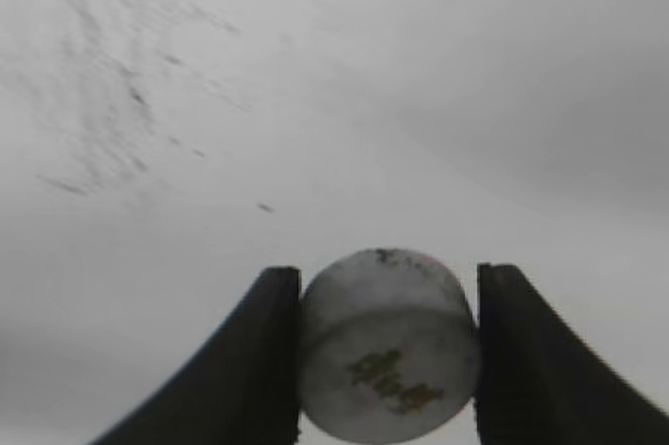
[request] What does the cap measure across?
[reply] Approximately 1.0 inches.
